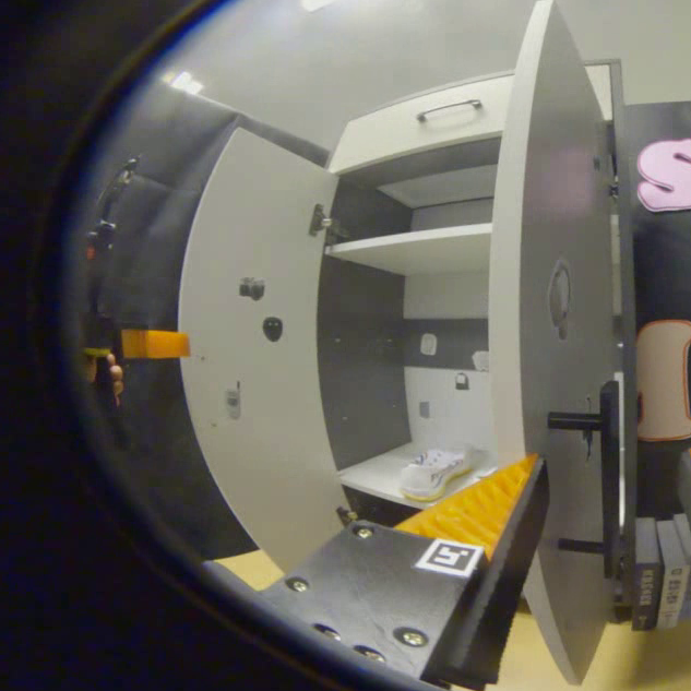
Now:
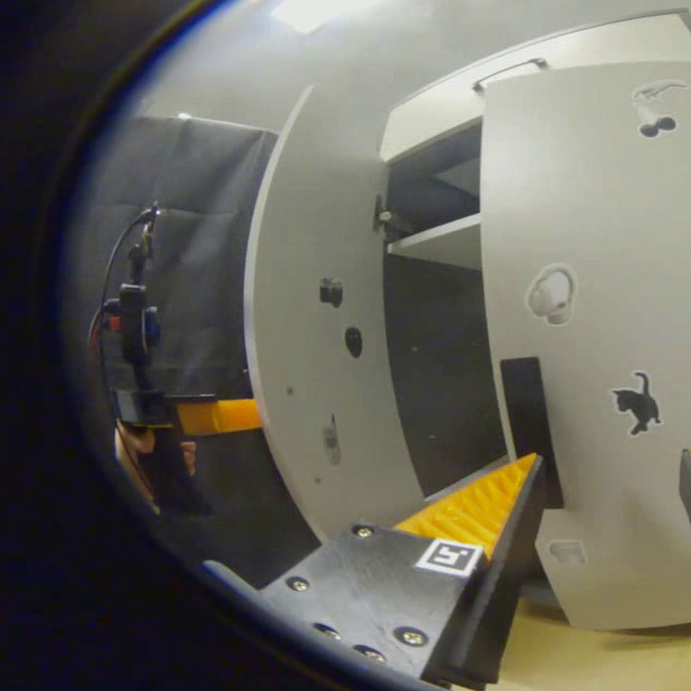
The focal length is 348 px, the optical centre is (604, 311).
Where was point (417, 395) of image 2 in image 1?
[336, 382]
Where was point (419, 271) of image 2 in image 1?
[353, 273]
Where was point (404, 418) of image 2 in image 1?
[323, 400]
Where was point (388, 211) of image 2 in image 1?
[330, 218]
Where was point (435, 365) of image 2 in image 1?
[353, 357]
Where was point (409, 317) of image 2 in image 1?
[337, 312]
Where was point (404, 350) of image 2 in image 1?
[329, 342]
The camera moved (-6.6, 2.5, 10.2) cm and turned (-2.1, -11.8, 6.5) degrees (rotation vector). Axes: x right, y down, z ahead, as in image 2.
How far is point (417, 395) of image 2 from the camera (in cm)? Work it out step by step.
Same point in image 1: (336, 382)
Lens distortion: too large to triangulate
Estimated depth ≈ 52.8 cm
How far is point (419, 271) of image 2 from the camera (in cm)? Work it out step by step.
Same point in image 1: (353, 273)
Lens distortion: too large to triangulate
Estimated depth ≈ 58.1 cm
